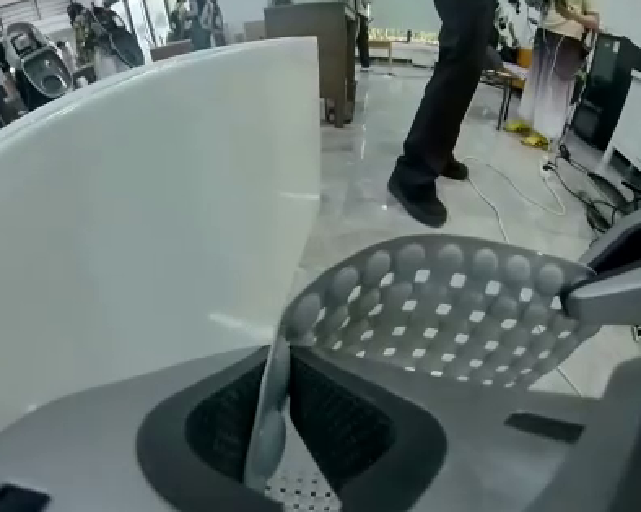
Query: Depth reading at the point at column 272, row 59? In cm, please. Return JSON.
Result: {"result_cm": 30.7}
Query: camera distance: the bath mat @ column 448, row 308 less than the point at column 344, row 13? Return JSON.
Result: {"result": true}
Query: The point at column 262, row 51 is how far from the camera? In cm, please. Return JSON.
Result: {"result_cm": 27.4}
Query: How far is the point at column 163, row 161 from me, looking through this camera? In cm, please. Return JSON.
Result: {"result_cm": 16.3}
